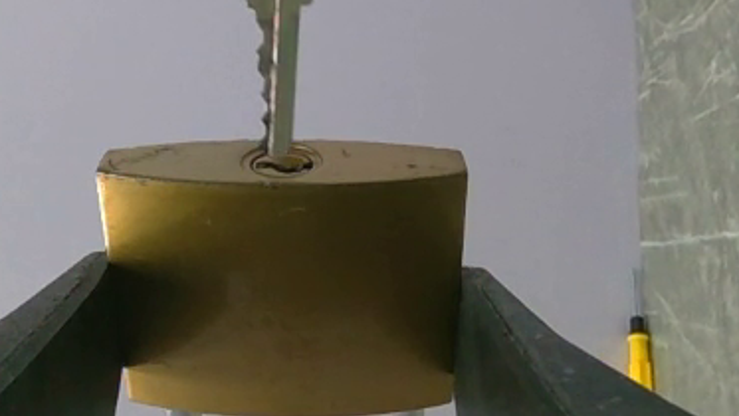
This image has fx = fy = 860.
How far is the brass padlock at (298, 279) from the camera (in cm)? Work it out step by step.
Real size ≈ 5.3 cm
Opposite edges: (119, 279), (458, 279)
Size in pixels = 458 - 119 = 339 px
Distance = focal length × real size / size in pixels = 860 × 5.3 / 339 = 13.4 cm
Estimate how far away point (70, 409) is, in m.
0.107
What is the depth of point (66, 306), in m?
0.115
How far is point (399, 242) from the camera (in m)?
0.129
